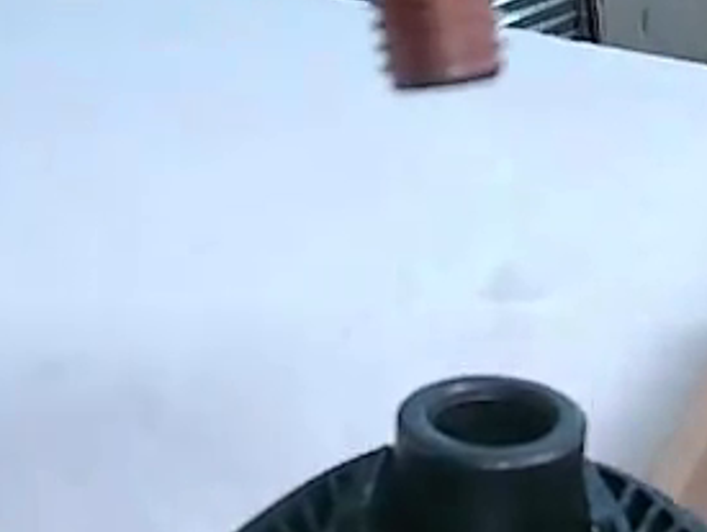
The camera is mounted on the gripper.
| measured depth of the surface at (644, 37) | 42.6 inches |
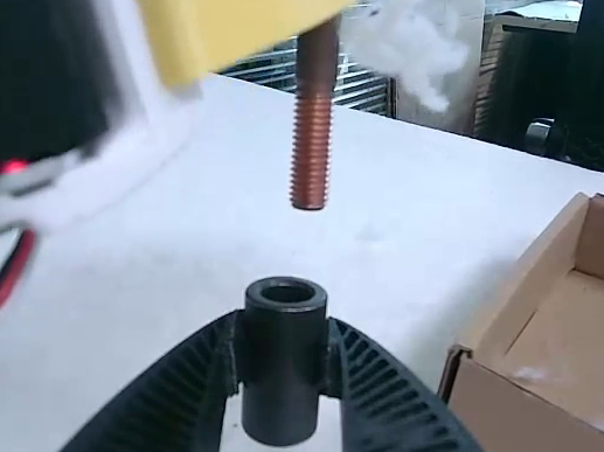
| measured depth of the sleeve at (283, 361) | 4.8 inches |
